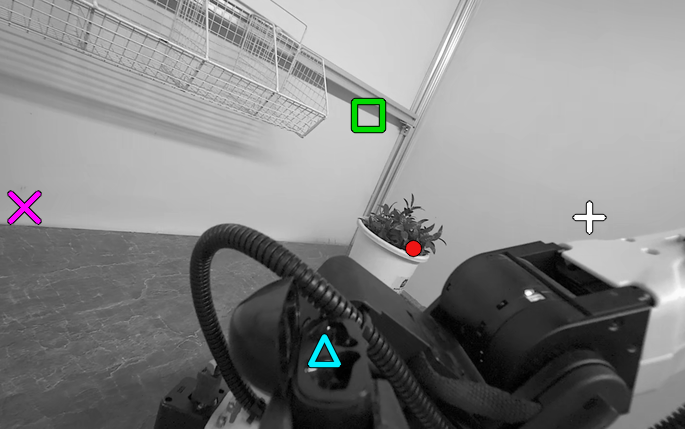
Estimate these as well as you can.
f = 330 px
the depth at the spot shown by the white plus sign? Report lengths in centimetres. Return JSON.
{"result_cm": 69.4}

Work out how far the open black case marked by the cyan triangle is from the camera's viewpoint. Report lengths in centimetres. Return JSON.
{"result_cm": 8.3}

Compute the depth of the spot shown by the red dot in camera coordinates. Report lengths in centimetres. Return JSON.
{"result_cm": 65.4}

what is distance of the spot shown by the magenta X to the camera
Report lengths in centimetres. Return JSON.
{"result_cm": 46.3}

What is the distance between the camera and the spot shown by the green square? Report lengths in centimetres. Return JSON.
{"result_cm": 85.9}

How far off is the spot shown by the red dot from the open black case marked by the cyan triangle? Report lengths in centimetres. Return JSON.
{"result_cm": 58.9}

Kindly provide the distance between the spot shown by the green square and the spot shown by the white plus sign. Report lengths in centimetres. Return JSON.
{"result_cm": 52.7}

